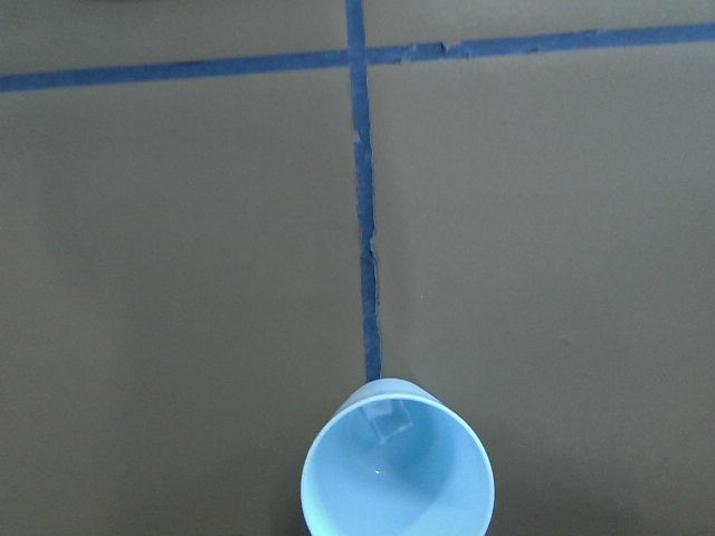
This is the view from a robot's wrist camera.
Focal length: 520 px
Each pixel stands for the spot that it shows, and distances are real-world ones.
the point at (108, 419) / the point at (397, 181) distance: 211 mm
farther item, the point at (457, 482) vs the point at (127, 495): the point at (127, 495)
the point at (22, 37) camera distance: 294 mm
range to the point at (442, 460): 265 mm
the point at (108, 419) observed depth: 292 mm
the point at (678, 393) depth (from camera): 282 mm
the point at (397, 181) depth: 287 mm
